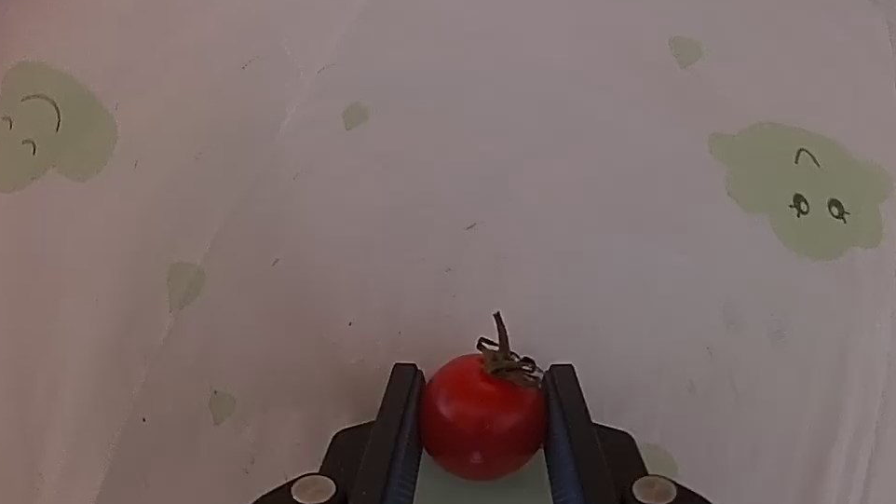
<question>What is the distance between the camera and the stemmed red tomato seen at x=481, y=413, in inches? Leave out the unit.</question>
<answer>4.1</answer>
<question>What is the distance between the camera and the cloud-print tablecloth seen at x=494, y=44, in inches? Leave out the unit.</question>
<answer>6.3</answer>
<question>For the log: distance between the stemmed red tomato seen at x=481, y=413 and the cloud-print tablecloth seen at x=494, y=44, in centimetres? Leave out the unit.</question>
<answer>10.4</answer>
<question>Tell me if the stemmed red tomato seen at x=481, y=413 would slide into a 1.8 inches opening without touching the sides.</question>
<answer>yes</answer>
